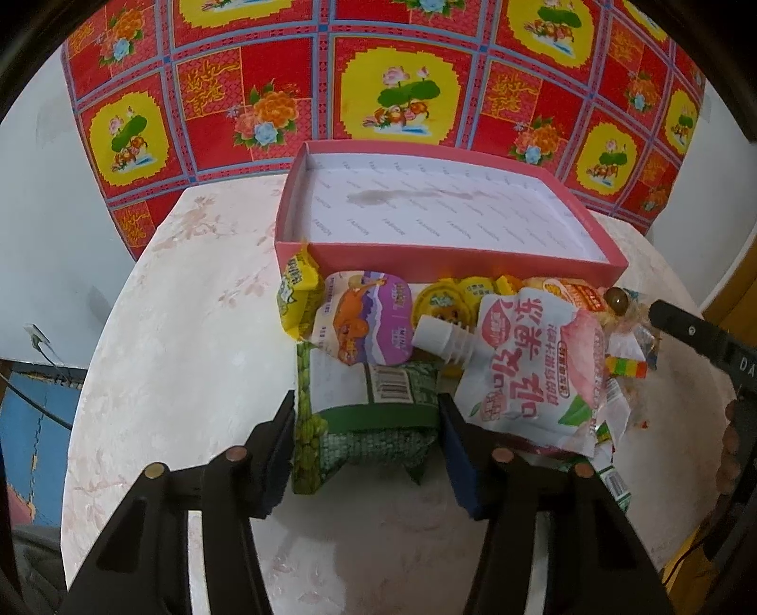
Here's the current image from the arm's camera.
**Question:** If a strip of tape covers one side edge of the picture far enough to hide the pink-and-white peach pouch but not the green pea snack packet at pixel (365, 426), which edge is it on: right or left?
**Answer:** right

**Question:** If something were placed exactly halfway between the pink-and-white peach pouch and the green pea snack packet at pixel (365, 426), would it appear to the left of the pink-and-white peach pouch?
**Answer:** yes

